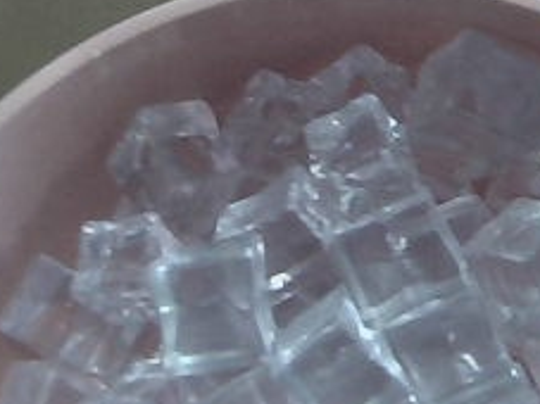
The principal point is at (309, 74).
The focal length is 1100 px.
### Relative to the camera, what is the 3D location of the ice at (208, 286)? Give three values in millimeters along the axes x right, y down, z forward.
(-21, 45, 232)

